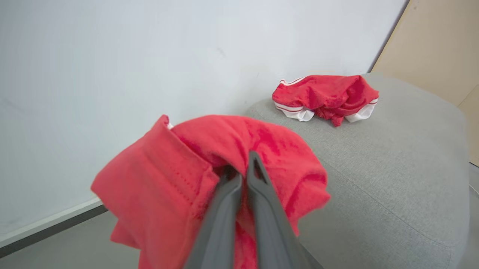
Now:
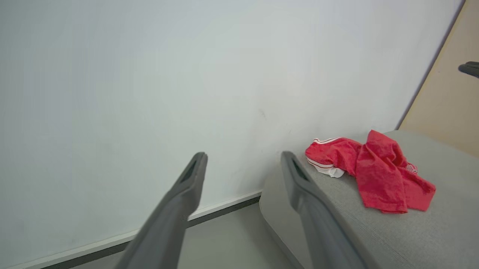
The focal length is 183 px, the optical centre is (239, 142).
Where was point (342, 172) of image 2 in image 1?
[312, 113]
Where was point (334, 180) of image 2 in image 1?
[303, 124]
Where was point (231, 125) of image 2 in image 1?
[182, 68]
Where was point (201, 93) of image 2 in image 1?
[131, 22]
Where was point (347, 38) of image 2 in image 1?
out of view
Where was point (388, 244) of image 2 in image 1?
[356, 185]
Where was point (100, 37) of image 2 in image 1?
out of view
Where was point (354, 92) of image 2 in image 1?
[328, 29]
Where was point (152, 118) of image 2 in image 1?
[65, 60]
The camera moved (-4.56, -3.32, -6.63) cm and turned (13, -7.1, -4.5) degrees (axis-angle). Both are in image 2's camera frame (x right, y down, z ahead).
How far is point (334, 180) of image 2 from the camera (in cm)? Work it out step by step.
In image 1: (303, 124)
Lens distortion: small
Corrected for the turn = (303, 124) rotated by (-13, 7.1, 4.5) degrees = (330, 172)
Shift in y = 172 - 180 = -8 px, too small to triangulate
Estimated depth ~ 49.0 cm
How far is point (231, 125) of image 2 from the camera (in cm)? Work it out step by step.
In image 1: (182, 68)
Lens distortion: small
Corrected for the turn = (182, 68) rotated by (-13, 7.1, 4.5) degrees = (213, 111)
Shift in x = 213 - 231 = -18 px
Pixels from centre = 213 - 239 = -26 px
Depth = (focal length * move right - pixels from centre * move ahead) / shift = (183 * (-4.56) - (-26) * (-6.63)) / (-18) = (-834.48 - 172.38) / (-18) = -1006.86 / (-18) = 55.9 cm
